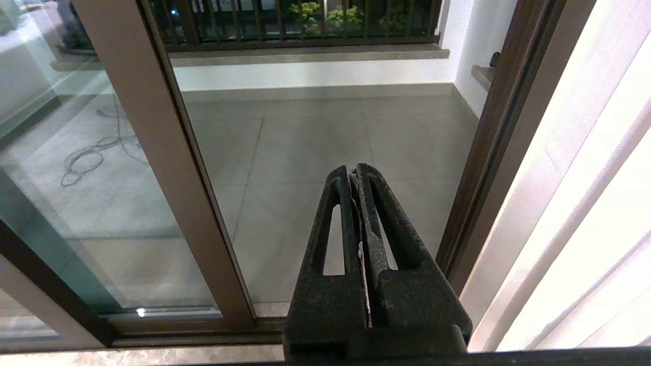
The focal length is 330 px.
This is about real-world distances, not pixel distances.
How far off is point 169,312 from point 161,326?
0.191 feet

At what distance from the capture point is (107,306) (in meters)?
0.967

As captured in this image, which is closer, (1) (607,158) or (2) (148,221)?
(1) (607,158)

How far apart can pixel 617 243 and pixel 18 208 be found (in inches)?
40.98

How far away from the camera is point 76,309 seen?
85.1 cm

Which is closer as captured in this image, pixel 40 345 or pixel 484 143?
pixel 484 143

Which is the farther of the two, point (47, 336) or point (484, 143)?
point (47, 336)

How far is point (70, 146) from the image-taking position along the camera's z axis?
0.553m

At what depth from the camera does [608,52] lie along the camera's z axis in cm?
37.4

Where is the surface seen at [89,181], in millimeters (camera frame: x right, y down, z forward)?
(-446, -10, 610)

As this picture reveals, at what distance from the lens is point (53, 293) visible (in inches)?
30.95

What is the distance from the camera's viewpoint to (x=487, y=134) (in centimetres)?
58.3

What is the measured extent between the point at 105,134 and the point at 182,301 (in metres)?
0.608

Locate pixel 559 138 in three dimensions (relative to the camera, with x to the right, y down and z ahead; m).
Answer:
(0.334, -0.069, 0.466)

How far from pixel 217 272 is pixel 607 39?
82.3 centimetres

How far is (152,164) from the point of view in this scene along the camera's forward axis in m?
0.570

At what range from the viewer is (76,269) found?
2.684ft

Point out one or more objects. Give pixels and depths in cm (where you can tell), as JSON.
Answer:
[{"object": "railing", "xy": [305, 20]}, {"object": "floor track", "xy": [197, 341], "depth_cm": 96.4}, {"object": "tiled balcony floor", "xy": [316, 142]}, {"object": "door stile", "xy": [152, 152], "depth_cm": 55.0}]
